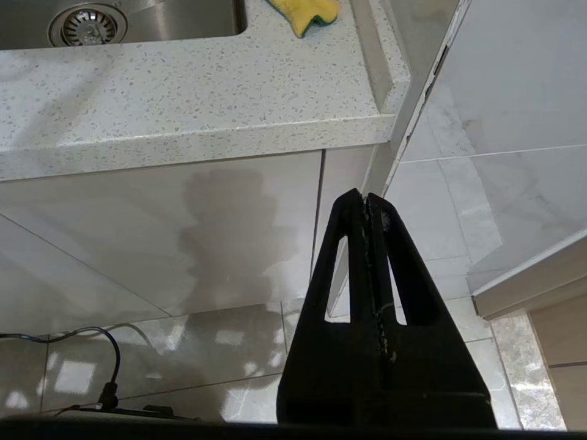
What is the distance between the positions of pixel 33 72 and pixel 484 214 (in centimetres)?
52.4

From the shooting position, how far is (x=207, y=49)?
13.65 inches

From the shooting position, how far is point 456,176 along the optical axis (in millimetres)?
406

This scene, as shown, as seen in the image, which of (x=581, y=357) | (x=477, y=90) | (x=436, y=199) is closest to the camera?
(x=477, y=90)

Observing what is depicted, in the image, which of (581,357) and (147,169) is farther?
(581,357)

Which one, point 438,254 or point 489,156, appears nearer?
point 489,156

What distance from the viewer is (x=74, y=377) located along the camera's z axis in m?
0.975

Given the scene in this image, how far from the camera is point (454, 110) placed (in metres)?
0.296

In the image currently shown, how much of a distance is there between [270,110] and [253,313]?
0.795 meters

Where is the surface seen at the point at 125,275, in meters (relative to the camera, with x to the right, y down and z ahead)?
(-0.278, 0.094, 0.673)

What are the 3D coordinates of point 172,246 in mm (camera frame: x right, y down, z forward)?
(-170, 39, 572)

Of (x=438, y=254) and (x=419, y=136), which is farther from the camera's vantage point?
(x=438, y=254)

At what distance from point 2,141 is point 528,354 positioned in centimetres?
119.2

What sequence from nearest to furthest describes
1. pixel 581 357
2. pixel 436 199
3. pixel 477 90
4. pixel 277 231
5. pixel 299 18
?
pixel 477 90
pixel 299 18
pixel 436 199
pixel 277 231
pixel 581 357

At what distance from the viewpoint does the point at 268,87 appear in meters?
0.329

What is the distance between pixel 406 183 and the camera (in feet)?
1.326

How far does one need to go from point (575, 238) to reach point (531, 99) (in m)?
0.467

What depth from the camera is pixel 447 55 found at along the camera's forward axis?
0.242 metres

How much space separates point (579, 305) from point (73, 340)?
1.222 m

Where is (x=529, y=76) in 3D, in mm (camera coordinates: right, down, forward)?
(172, -105, 271)

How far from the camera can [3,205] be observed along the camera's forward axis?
0.412 metres

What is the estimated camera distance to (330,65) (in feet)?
1.109

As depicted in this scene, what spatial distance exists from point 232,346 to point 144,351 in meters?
0.219
